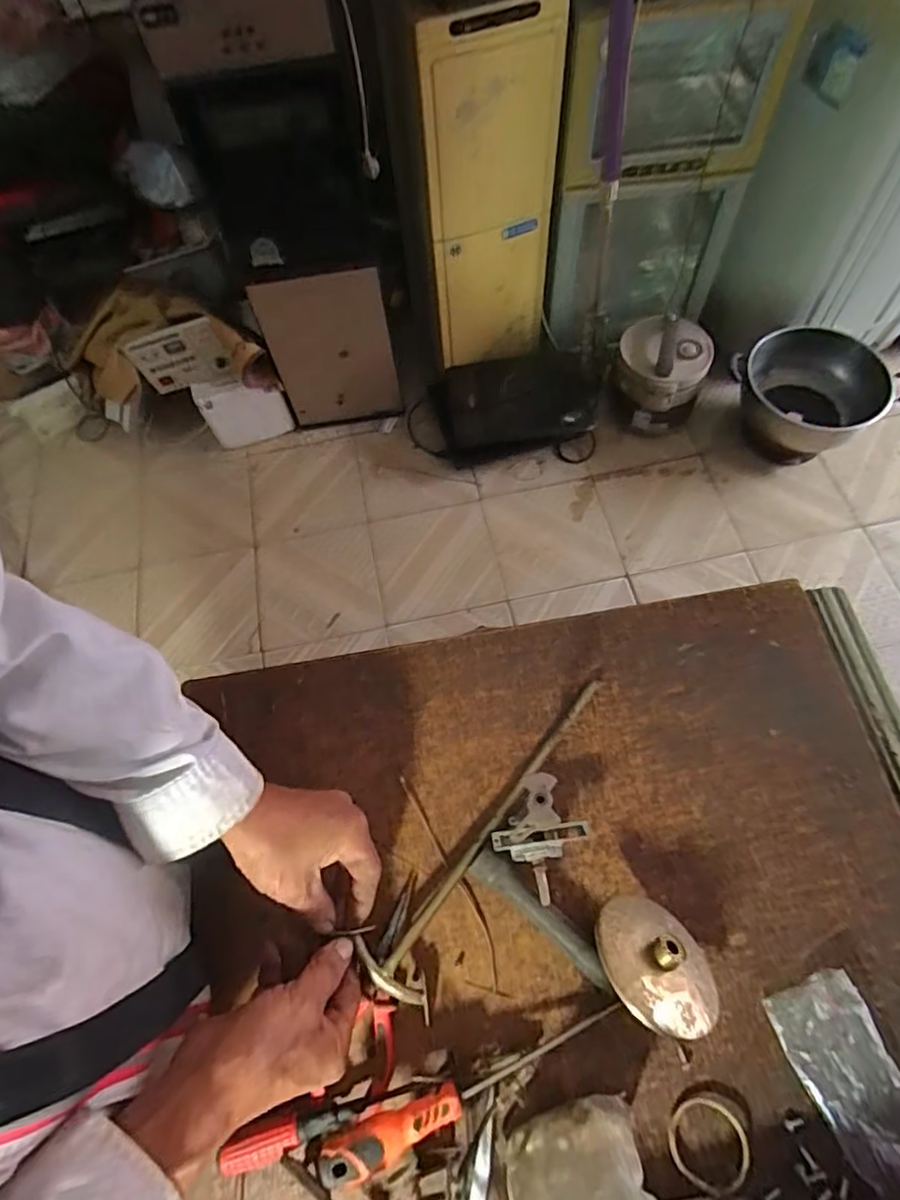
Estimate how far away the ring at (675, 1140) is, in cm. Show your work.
Endpoints: (714, 1092), (714, 1199)
Actual size ≈ 7.2 cm
Size in the image = 1199 − 1092 = 107 px
Focal length ≈ 610 px
Distance = focal length × actual size ÷ size in the image = 610 × 7.2 ÷ 107 = 41.0 cm
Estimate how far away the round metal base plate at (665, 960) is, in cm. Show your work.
Endpoints: (605, 903), (708, 1035)
Actual size ≈ 11.6 cm
Size in the image = √((708 − 605)² + (1035 − 903)²) = 167 px
Distance = focal length × actual size ÷ size in the image = 610 × 11.6 ÷ 167 = 42.4 cm
